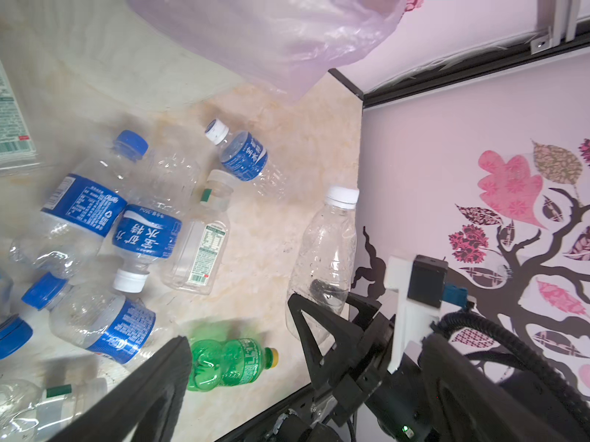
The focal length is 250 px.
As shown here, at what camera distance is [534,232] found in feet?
1.609

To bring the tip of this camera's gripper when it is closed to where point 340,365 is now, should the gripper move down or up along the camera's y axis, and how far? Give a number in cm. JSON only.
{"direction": "down", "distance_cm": 6.8}

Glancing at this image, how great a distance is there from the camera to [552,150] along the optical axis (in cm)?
47.6

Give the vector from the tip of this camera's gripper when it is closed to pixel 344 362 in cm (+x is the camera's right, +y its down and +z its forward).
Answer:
(3.9, 6.4, 11.5)

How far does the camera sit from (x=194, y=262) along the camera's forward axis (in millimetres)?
324

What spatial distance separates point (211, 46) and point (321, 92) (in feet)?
1.584

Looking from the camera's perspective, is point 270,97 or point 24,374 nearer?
point 24,374

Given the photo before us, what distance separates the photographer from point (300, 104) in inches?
20.83

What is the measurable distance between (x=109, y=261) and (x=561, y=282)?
0.758 metres

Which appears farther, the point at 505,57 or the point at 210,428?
the point at 505,57

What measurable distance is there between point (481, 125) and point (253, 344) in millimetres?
666

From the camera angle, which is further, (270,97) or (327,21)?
(270,97)

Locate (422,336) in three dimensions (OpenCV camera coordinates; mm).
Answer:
(101, 85, 195)

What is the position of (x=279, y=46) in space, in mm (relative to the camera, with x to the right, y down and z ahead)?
(-9, -94, 138)

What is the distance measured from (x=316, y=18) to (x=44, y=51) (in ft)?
1.014

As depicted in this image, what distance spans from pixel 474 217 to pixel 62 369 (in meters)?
0.748

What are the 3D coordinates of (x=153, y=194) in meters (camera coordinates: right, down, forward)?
(-0.171, -0.031, 0.304)

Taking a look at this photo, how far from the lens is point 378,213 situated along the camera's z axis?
72.9cm

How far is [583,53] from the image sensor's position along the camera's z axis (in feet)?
1.469

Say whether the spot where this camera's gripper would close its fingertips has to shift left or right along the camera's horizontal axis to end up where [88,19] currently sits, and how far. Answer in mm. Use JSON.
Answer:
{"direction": "left", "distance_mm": 153}

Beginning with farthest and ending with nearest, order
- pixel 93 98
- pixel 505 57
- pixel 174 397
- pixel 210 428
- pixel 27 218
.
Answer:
pixel 505 57, pixel 210 428, pixel 93 98, pixel 27 218, pixel 174 397

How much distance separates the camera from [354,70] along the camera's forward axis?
67.3cm

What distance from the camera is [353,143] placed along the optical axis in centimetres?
68.5

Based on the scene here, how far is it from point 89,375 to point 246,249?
0.242 meters

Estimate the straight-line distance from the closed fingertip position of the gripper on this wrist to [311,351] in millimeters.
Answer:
160

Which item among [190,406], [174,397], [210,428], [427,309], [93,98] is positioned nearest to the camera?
[174,397]

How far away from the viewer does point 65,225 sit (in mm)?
247
